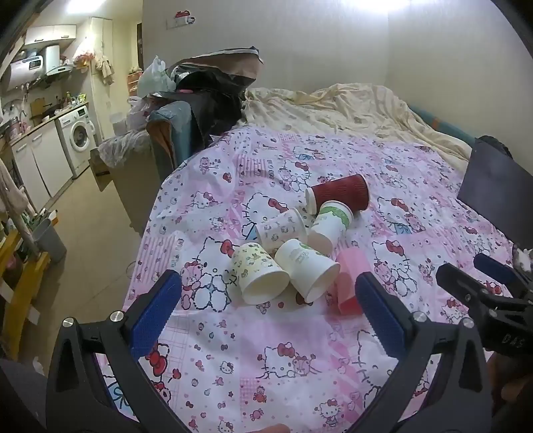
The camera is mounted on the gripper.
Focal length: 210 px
- the small cartoon cup at (283, 230) or the cream patterned cup at (257, 276) in front: the cream patterned cup
- less depth (the pink cartoon-print sheet at (266, 350) vs the rumpled cream duvet at (350, 107)): the pink cartoon-print sheet
- the cream patterned cup at (257, 276) span: 9 cm
